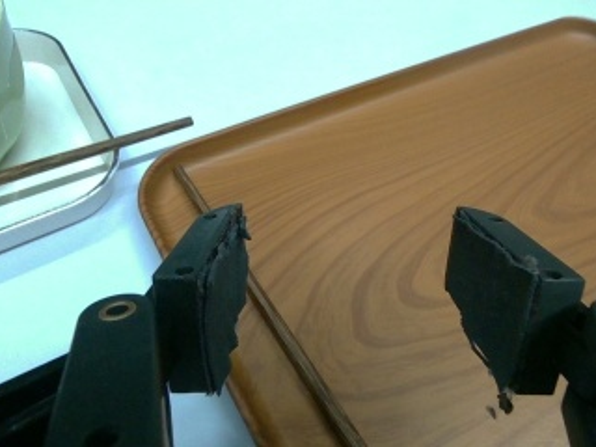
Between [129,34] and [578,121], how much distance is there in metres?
0.302

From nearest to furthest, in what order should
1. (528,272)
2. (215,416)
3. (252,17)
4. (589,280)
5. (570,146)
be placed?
(528,272)
(215,416)
(589,280)
(570,146)
(252,17)

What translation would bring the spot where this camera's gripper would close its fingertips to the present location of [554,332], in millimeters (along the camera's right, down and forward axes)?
(33, 13, -40)

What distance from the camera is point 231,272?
0.292ft

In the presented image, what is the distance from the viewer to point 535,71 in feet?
0.930

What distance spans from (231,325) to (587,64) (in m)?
0.342

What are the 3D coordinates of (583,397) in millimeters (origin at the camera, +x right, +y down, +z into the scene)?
(47, 29, 65)

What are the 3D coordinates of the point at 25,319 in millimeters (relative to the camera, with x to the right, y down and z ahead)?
(-106, 37, 158)

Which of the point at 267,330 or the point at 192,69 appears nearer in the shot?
the point at 267,330

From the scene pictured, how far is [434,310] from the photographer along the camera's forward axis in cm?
16.7

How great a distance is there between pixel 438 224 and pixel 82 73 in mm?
225

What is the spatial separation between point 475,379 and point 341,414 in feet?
0.179

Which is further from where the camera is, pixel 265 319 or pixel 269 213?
pixel 269 213

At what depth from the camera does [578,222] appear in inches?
7.93

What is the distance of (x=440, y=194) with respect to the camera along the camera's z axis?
206mm

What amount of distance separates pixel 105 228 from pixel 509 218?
0.638 feet

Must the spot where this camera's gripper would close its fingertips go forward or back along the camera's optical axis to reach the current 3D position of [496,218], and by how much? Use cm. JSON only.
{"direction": "back", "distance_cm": 1.9}

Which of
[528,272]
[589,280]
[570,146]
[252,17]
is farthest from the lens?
[252,17]

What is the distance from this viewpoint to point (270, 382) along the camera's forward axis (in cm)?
14.3

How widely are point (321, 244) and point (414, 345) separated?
0.058 meters

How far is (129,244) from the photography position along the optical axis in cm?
18.1

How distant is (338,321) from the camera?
0.161 meters

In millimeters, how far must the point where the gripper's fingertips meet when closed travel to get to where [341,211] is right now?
84

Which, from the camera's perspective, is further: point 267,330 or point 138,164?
point 138,164

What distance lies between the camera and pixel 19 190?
0.193 metres

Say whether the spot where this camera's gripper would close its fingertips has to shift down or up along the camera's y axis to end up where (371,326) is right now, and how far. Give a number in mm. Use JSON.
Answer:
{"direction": "down", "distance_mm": 35}

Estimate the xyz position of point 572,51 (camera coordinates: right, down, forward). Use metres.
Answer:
(0.213, -0.134, 0.304)
